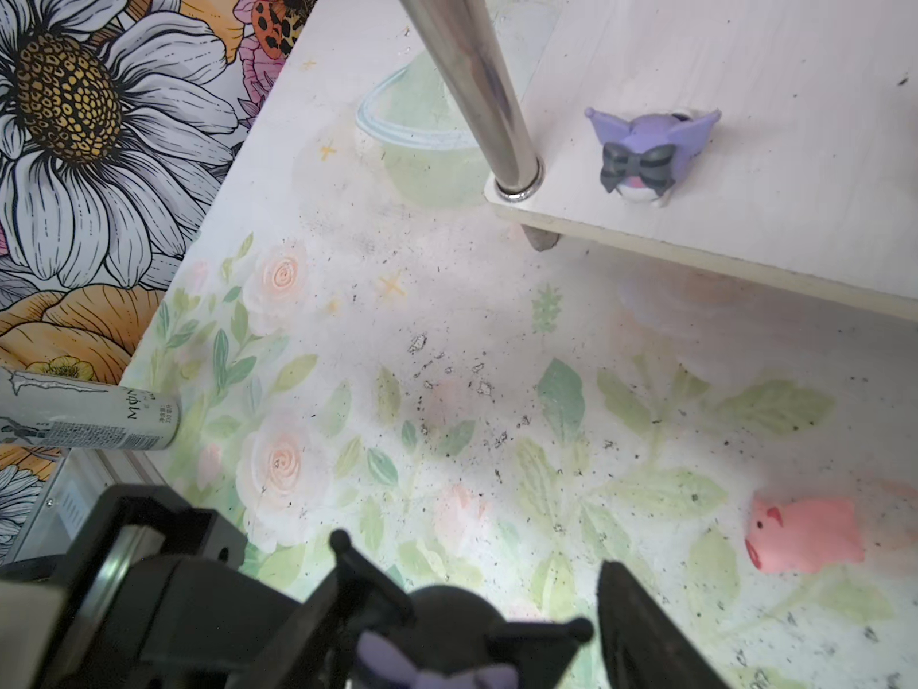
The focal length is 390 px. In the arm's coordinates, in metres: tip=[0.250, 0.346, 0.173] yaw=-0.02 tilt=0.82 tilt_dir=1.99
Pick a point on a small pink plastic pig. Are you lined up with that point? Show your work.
Small pink plastic pig: pixel (804, 534)
Spot straight below the gripper: (582, 515)
Gap right in the image ≈ 0.103 m
Gap up in the image ≈ -0.001 m
Image right, in the arm's axes = (cos(yaw), sin(yaw)) = (cos(-0.02), sin(-0.02)) = (1.000, -0.020)
Image up, in the arm's axes = (-sin(yaw), cos(yaw)) = (0.020, 1.000)
Move = gap right × image right + gap up × image up = 0.103 × (1.000, -0.020) + (-0.001) × (0.020, 1.000) = (0.103, -0.003) m
Goal = tip + move = (0.250, 0.346) + (0.103, -0.003) = (0.353, 0.343) m
Length of the move = √(0.103² + (-0.003)²) = 0.103 m
Lined up (within 0.02 m)? 0.103 ≥ 0.02, so no
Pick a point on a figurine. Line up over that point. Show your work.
Figurine: pixel (654, 144)
Spot straight below the gripper: (582, 515)
Gap right in the image ≈ 0.057 m
Gap up in the image ≈ 0.148 m
Image right, in the arm's axes = (cos(yaw), sin(yaw)) = (cos(-0.02), sin(-0.02)) = (1.000, -0.020)
Image up, in the arm's axes = (-sin(yaw), cos(yaw)) = (0.020, 1.000)
Move = gap right × image right + gap up × image up = 0.057 × (1.000, -0.020) + 0.148 × (0.020, 1.000) = (0.060, 0.147) m
Goal = tip + move = (0.250, 0.346) + (0.060, 0.147) = (0.310, 0.493) m
Length of the move = √(0.060² + 0.147²) = 0.159 m
Lined up to begin with (within 0.02 m)? 0.159 ≥ 0.02, so no
